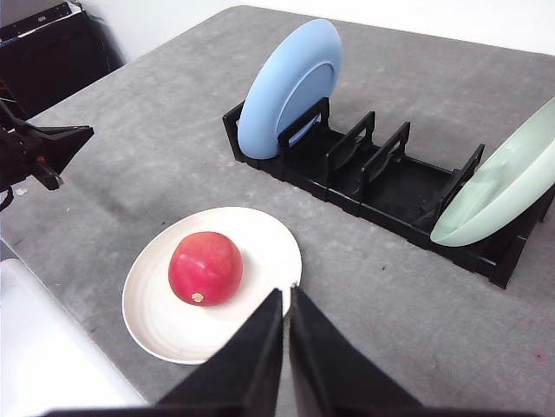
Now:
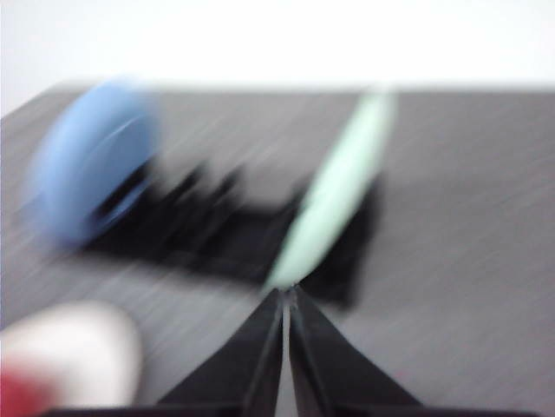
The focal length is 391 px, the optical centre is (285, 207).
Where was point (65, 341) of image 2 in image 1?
[241, 237]
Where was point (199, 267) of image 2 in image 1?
[355, 206]
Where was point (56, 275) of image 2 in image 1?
[234, 181]
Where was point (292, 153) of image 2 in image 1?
[462, 116]
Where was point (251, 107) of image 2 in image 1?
[426, 58]
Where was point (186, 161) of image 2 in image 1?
[351, 102]
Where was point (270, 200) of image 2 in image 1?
[431, 160]
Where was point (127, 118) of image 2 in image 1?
[327, 58]
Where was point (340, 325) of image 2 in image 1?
[482, 295]
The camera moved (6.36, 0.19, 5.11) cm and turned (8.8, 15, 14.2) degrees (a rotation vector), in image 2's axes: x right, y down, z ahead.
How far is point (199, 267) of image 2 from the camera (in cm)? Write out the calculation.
In image 1: (355, 206)
Lens distortion: small
With the camera's turn undone = (355, 206) rotated by (-8.8, -15, -14.2) degrees = (258, 261)
Parallax in x = 258 − 199 = 59 px
Pixels from centre = 258 − 285 = -27 px
Depth = (focal length × move right − pixels from centre × move ahead) / parallax = (391 × 6.36 − (-27) × 5.11) / 59 = (2486.76 − (-137.97)) / 59 = 2624.73 / 59 = 44.5 cm
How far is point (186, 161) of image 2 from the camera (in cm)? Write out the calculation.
In image 1: (351, 102)
Lens distortion: small
With the camera's turn undone = (351, 102) rotated by (-8.8, -15, -14.2) degrees = (229, 164)
Parallax in x = 229 − 186 = 43 px
Pixels from centre = 229 − 285 = -56 px
Depth = (focal length × move right − pixels from centre × move ahead) / parallax = (391 × 6.36 − (-56) × 5.11) / 43 = (2486.76 − (-286.16)) / 43 = 2772.92 / 43 = 64.5 cm
